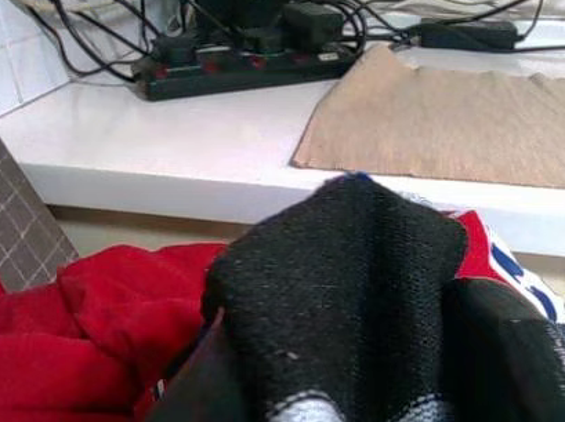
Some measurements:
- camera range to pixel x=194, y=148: 50 cm
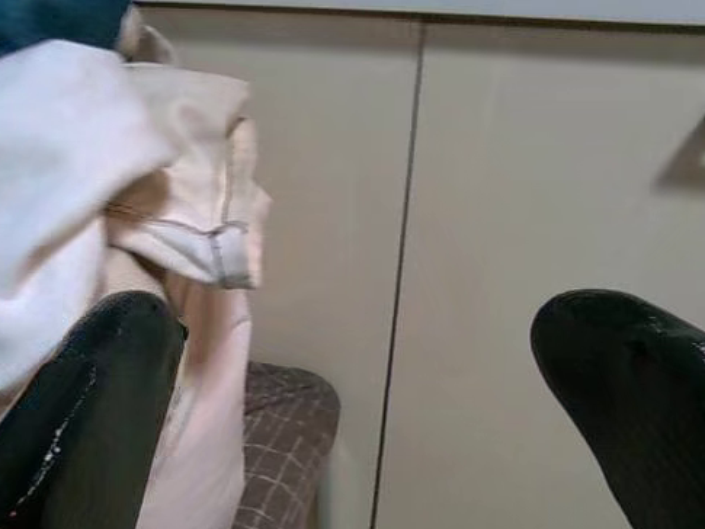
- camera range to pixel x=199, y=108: 23 cm
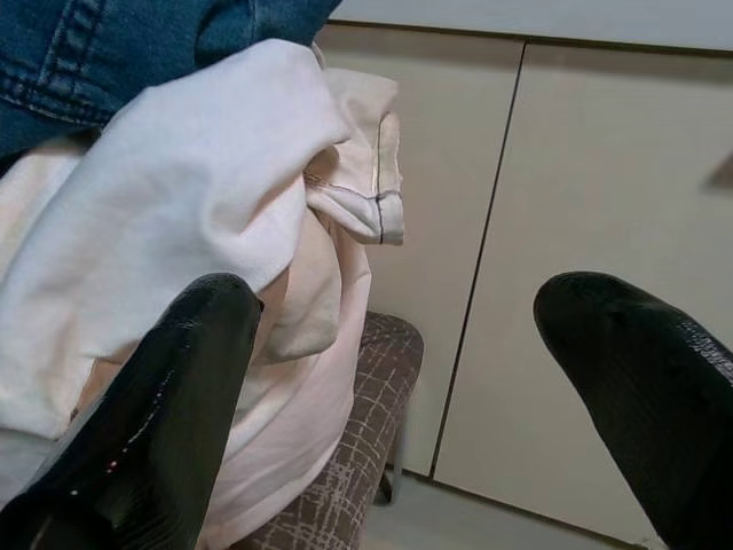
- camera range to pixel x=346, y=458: 42 cm
